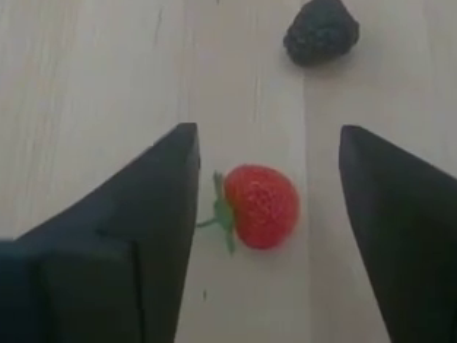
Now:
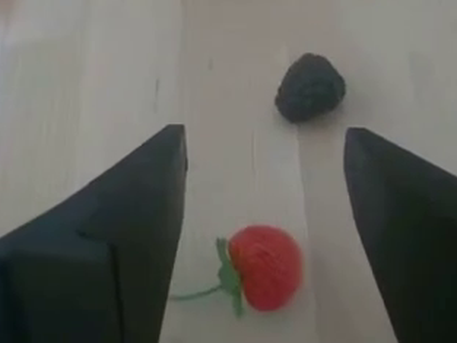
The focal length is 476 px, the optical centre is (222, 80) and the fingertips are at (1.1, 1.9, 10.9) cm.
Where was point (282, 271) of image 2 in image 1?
[277, 212]
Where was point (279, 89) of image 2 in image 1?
[289, 29]
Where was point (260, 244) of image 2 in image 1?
[257, 183]
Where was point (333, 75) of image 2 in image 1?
[347, 19]
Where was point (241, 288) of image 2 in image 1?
[234, 224]
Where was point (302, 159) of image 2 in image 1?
[307, 104]
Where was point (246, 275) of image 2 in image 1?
[240, 212]
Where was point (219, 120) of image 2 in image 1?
[223, 58]
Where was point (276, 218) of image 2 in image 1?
[275, 160]
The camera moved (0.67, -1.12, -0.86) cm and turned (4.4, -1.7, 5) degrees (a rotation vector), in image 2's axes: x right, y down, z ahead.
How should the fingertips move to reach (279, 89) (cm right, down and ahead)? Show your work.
Match in image 1: (289, 29)
Lens distortion: small
With the camera's turn undone = (289, 29) rotated by (-4.4, 1.7, -5) degrees = (300, 59)
Shift in y = 59 - 89 = -30 px
Pixels from centre = 59 - 80 = -21 px
Depth = (focal length · move down - pixels from centre · move ahead) / shift = (476 · (-1.12) - (-21) · (-0.86)) / (-30) = (-533.12 - 18.06) / (-30) = -551.18 / (-30) = 18.4 cm
Right of the camera = (x - centre x) · depth / focal length = (279 - 222) · 18.4 / 476 = 2.2 cm
Down from the camera = (y - centre y) · depth / focal length = (89 - 80) · 18.4 / 476 = 0.3 cm
From the fingertips = (right, down, depth) - fingertips = (2.2, 0.3, 18.4) - (1.1, 1.9, 10.9) = (1.1, -1.6, 7.5) cm
Is that point where the fingertips would close? no
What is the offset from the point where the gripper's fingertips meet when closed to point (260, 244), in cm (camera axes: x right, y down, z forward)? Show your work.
Match in image 1: (257, 183)
Lens distortion: small
With the camera's turn undone = (257, 183) rotated by (-4.4, 1.7, -5) degrees = (283, 218)
Shift in y = 218 - 244 = -26 px
Pixels from centre = 218 - 80 = 138 px
Depth = (focal length · move down - pixels from centre · move ahead) / shift = (476 · (-1.12) - 138 · (-0.86)) / (-26) = (-533.12 - (-118.68)) / (-26) = -414.44 / (-26) = 15.9 cm
Right of the camera = (x - centre x) · depth / focal length = (260 - 222) · 15.9 / 476 = 1.3 cm
Down from the camera = (y - centre y) · depth / focal length = (244 - 80) · 15.9 / 476 = 5.5 cm
From the fingertips = (right, down, depth) - fingertips = (1.3, 5.5, 15.9) - (1.1, 1.9, 10.9) = (0.2, 3.6, 5.0) cm
Is that point where the fingertips would close? no
